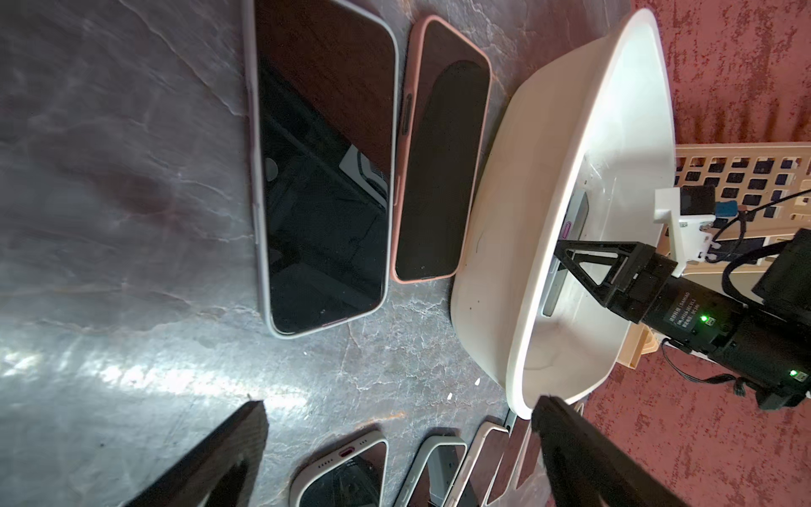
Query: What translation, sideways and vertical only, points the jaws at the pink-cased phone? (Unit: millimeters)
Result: 9 mm to the right, 119 mm up
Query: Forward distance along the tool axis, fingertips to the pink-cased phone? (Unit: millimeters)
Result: approximately 133 mm
